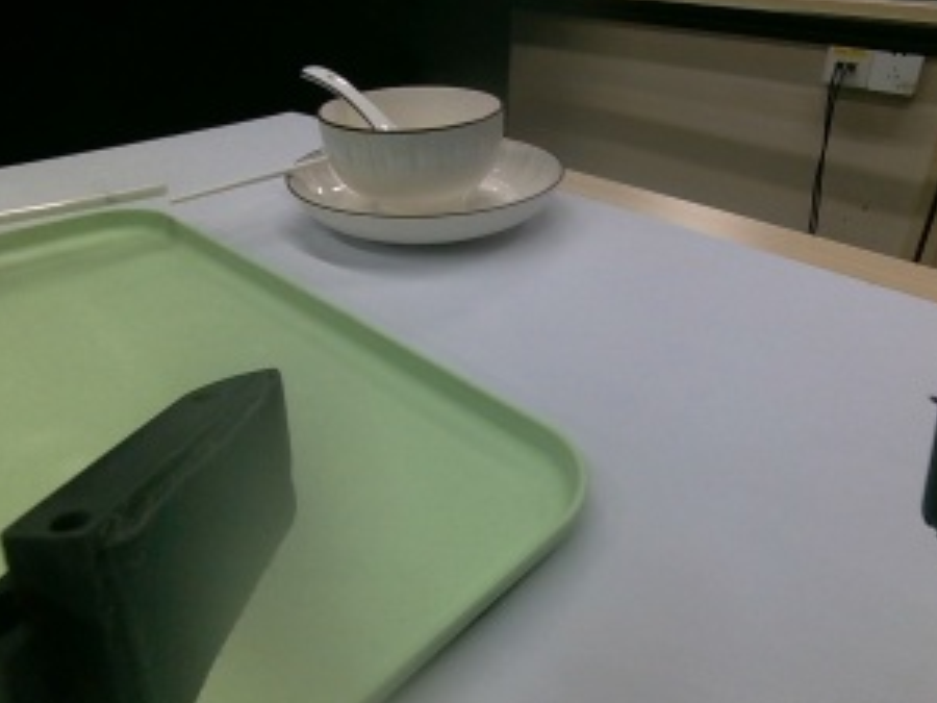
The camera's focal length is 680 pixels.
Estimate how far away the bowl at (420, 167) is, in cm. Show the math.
Actual size ~ 10.2 cm
Opposite edges: (323, 148), (498, 148)
Size in pixels = 498 - 323 = 175 px
Distance = focal length * actual size / size in pixels = 680 * 10.2 / 175 = 39.6 cm
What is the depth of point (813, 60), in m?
1.404
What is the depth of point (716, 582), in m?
0.209
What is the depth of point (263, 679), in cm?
17.6
